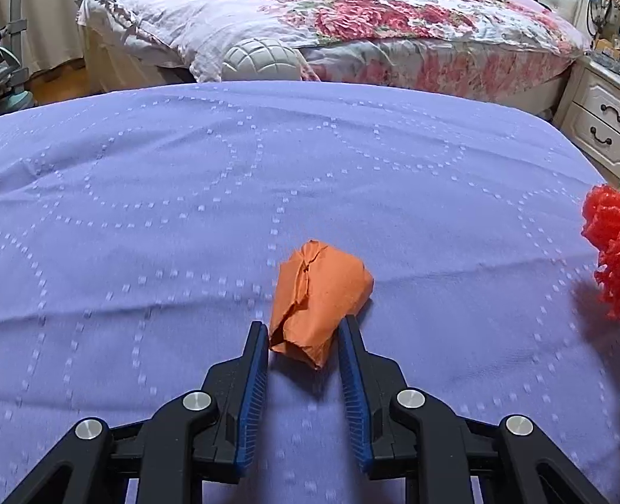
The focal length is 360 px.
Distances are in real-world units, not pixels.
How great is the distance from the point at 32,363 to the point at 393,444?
0.472 ft

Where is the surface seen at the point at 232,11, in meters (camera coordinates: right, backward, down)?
(-0.108, -0.417, -0.337)

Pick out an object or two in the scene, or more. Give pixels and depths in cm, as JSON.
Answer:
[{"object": "purple table cloth", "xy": [121, 224], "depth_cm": 17.1}, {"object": "floral bed", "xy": [333, 6], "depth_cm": 49.1}, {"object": "crumpled orange paper wad", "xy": [318, 298], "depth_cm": 12.9}]

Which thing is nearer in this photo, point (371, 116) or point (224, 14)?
point (371, 116)

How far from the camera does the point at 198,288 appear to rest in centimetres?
14.9

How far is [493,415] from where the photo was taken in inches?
4.64

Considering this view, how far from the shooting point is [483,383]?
12.8 cm

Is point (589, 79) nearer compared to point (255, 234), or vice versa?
point (255, 234)

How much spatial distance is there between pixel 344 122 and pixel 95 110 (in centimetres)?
20.7

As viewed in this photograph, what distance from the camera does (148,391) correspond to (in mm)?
118

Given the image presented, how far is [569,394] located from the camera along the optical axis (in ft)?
0.398

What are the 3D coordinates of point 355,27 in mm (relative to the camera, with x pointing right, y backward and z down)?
(70, -461, -333)

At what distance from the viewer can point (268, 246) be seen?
16.8 centimetres

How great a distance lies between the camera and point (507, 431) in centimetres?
6.5

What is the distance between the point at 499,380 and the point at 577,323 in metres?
0.064

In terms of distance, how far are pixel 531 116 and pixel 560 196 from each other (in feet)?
0.470

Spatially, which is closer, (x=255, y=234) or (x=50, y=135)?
(x=255, y=234)

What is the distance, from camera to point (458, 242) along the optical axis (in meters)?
0.177
